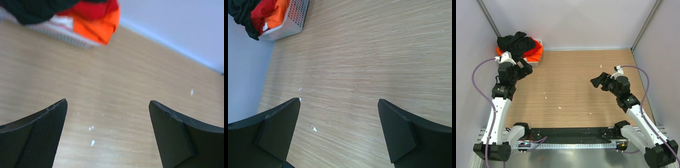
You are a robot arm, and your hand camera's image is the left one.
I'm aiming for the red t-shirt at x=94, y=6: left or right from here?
left
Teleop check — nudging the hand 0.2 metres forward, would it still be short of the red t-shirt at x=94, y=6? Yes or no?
yes
